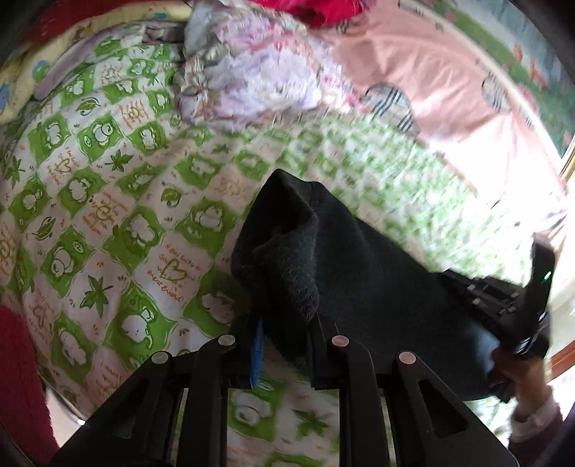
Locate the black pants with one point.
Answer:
(345, 266)

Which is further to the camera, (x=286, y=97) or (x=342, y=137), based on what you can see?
(x=342, y=137)

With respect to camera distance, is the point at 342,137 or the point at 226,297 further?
the point at 342,137

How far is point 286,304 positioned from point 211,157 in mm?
176

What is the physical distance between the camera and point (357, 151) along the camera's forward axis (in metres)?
0.346

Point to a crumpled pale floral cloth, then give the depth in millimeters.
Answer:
[259,72], 249 millimeters

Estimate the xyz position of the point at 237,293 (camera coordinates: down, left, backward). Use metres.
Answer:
(0.036, 0.031, -0.146)

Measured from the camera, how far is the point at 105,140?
14.7 centimetres

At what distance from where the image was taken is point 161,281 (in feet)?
0.414

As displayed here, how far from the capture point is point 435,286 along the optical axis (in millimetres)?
194

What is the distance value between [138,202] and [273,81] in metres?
0.264

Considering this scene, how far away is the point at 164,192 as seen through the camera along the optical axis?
0.159 m

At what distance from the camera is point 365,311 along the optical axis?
15.4cm

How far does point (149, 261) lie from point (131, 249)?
0.017 metres

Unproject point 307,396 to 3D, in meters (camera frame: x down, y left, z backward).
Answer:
(0.101, -0.016, -0.118)

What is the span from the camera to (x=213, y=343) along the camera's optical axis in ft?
0.241

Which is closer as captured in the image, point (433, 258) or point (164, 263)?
point (164, 263)

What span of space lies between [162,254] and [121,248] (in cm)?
3.1

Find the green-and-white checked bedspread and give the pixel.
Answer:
[119,201]

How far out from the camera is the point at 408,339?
0.498ft
